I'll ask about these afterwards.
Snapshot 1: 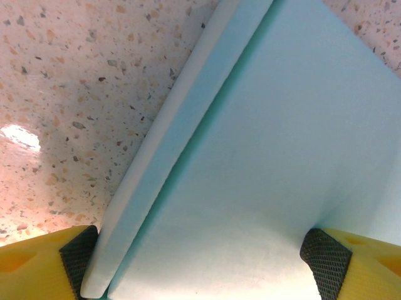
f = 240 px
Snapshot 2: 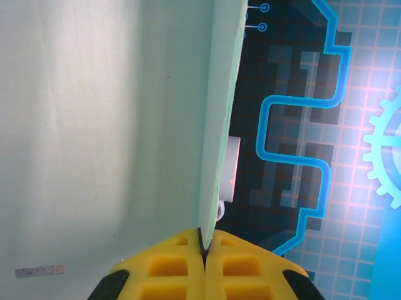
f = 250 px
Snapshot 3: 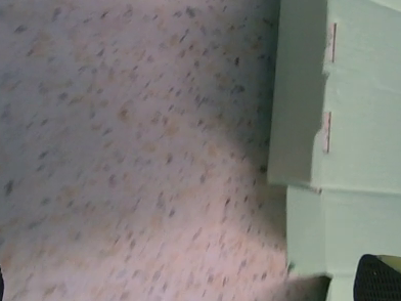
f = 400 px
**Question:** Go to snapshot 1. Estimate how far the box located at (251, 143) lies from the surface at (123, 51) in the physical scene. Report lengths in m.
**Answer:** about 0.056 meters

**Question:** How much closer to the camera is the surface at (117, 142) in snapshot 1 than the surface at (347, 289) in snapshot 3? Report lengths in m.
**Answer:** 0.103 meters

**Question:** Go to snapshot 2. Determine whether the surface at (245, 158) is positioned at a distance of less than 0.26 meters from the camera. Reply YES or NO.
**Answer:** NO

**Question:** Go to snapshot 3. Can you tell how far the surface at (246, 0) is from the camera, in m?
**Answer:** about 0.175 meters

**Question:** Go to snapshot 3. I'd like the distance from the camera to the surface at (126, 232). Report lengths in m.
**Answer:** about 0.148 meters

